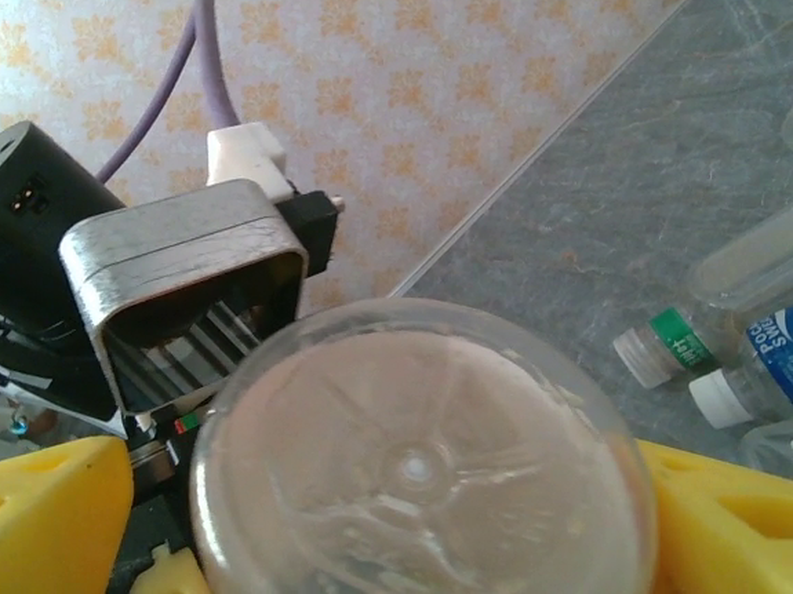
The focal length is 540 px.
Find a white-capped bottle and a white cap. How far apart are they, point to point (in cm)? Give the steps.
White-capped bottle: pixel (752, 390), depth ≈ 30.0 cm
White cap: pixel (712, 393), depth ≈ 31.2 cm
Difference across the image ≈ 1.5 cm
Depth difference = 31.2 − 30.0 = 1.2 cm
Total distance = √(difference across the image² + depth difference²) = √(1.5² + 1.2²) = 1.9 cm
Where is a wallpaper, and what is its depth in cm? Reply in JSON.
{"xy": [411, 62], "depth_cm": 69.1}
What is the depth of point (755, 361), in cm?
30.5
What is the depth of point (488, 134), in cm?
75.3
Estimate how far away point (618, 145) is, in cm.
57.4
